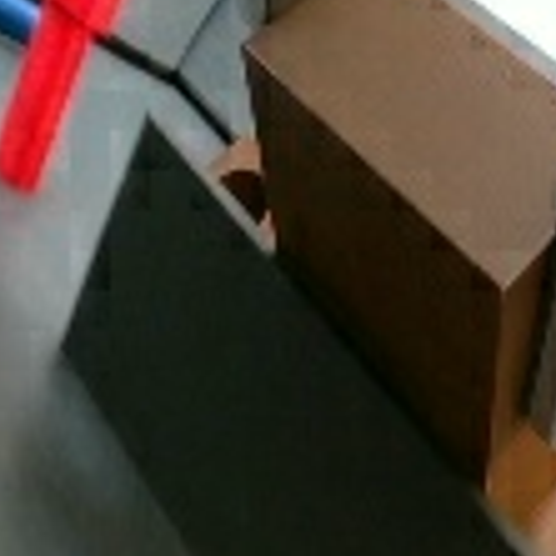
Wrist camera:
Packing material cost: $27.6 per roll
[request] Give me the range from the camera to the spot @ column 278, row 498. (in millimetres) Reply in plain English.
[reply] I'd estimate 152 mm.
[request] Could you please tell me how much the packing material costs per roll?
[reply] $27.6 per roll
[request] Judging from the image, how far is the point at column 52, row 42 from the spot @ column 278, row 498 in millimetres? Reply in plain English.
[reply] Around 146 mm, point to point.
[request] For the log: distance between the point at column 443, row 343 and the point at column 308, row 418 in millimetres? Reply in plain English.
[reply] Estimated: 37 mm.
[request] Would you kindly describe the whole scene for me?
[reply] A large brown box-like object stands beside a flat, very dark panel on a grey surface. A bright red strip and a bit of blue show at the upper left, and a dark line runs across the grey background. The picture is quite blurry, so fine details are hard to make out.
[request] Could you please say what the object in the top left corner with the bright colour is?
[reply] It looks like a bright red strip or bar, though I can't tell exactly what it is.
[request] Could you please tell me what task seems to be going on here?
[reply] Possibly handling or sorting boxes.
